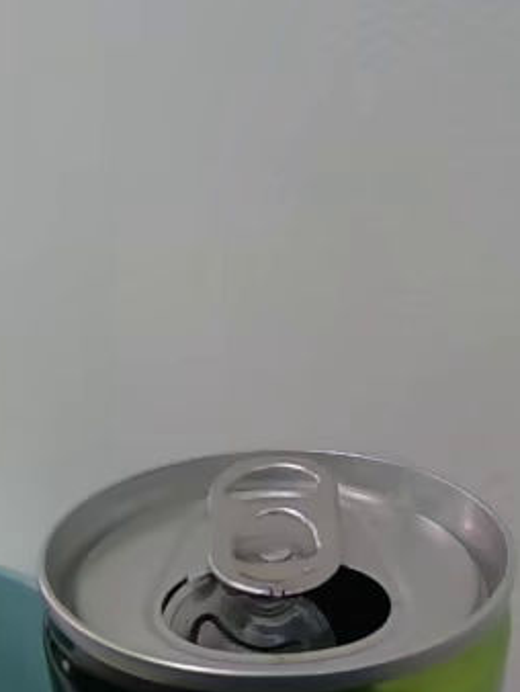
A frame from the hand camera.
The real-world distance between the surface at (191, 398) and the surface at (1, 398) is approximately 104 millimetres.
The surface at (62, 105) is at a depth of 293 millimetres.
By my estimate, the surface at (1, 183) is 317 millimetres from the camera.
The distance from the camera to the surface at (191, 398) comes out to 287 millimetres.
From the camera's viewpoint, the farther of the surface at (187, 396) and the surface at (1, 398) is the surface at (1, 398).
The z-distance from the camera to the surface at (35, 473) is 342 millimetres.
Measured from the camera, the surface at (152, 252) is 285 millimetres away.
